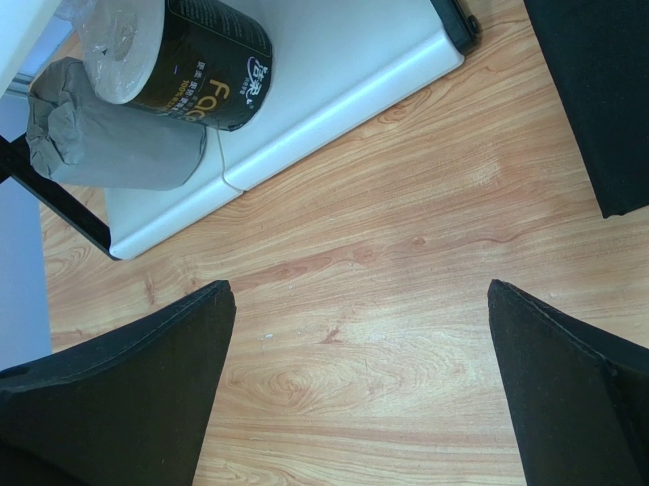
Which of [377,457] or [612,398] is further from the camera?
[377,457]

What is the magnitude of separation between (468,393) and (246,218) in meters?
0.255

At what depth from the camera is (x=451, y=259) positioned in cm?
28.9

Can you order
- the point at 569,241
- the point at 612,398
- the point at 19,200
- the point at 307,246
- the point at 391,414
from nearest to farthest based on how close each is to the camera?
the point at 612,398
the point at 569,241
the point at 391,414
the point at 307,246
the point at 19,200

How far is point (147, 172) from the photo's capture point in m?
0.404

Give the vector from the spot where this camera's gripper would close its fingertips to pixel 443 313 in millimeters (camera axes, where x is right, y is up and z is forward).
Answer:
(70, -32, 144)

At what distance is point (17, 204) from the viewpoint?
0.783 meters

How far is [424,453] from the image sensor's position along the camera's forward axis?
0.303 metres

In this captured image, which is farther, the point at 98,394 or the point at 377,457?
the point at 377,457

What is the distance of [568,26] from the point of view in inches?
9.05

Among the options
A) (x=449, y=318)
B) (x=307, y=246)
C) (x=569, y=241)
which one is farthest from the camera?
(x=307, y=246)

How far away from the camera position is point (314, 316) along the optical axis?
1.217 ft

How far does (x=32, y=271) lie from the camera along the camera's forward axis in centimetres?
77.4

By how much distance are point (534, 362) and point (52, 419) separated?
0.098 meters

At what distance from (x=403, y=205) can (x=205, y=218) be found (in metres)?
0.238

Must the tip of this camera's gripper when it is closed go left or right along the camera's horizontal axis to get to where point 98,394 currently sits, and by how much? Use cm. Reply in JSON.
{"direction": "left", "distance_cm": 5.1}

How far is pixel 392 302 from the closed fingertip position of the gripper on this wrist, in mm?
177

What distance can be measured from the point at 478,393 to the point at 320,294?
0.147 m

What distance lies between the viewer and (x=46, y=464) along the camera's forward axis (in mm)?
69

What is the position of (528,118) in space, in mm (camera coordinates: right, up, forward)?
(125, 76, 256)

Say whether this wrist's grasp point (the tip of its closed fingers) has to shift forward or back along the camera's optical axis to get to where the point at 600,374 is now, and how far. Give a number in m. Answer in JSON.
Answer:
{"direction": "back", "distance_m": 0.076}

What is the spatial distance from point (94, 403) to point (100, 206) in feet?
2.019

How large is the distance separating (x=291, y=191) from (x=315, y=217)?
37 millimetres

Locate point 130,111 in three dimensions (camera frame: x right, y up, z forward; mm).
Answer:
(-159, 108, 371)

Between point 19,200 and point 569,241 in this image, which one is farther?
point 19,200

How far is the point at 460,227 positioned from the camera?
0.285 m

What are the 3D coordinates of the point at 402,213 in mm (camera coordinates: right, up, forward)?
(58, 21, 315)
